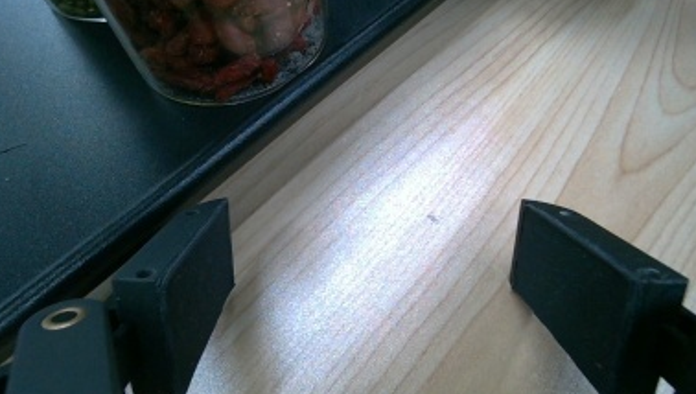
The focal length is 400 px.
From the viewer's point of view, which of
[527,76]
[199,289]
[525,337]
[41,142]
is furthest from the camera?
[527,76]

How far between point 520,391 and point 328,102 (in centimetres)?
10.1

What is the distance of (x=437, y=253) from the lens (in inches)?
4.30

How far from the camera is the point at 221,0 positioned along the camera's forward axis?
0.10 m

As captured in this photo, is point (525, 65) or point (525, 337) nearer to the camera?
point (525, 337)

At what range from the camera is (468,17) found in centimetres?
15.9

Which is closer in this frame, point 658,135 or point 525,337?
point 525,337

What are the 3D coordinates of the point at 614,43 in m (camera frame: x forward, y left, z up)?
(0.148, -0.097, 0.056)

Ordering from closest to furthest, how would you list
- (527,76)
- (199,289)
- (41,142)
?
(199,289), (41,142), (527,76)

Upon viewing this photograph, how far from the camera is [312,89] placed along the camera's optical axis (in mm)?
118

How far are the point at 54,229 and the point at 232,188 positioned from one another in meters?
0.05

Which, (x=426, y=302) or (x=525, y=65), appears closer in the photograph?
(x=426, y=302)

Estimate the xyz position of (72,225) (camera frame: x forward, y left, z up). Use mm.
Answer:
(105, 74, -8)

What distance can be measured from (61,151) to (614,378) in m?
0.14

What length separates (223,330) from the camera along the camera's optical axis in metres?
0.10

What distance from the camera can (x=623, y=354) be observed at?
0.06 meters

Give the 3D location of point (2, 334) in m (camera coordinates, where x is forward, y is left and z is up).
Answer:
(0.084, 0.075, -0.030)

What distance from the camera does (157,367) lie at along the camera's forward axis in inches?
2.40

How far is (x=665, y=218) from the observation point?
4.39 inches

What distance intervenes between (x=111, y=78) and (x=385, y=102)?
9.3cm

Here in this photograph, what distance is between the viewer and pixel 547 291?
7.6cm

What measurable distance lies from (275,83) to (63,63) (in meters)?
0.08

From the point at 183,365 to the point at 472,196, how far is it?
0.09 meters
